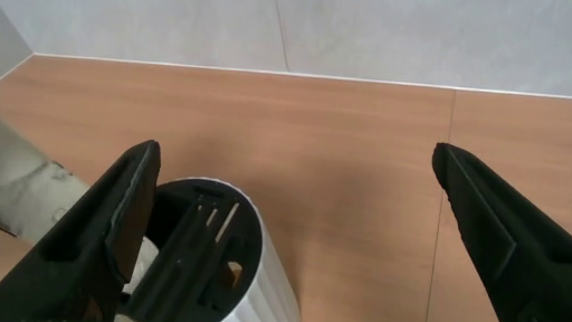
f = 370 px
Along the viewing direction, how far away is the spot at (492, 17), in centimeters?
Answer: 57.9
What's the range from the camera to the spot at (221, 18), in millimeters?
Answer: 752
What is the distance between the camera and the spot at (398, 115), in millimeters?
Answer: 680
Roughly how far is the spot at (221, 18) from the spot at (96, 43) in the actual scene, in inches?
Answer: 16.3
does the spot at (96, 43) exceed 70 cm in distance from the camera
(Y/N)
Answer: Y
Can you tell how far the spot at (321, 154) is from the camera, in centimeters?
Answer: 63.9
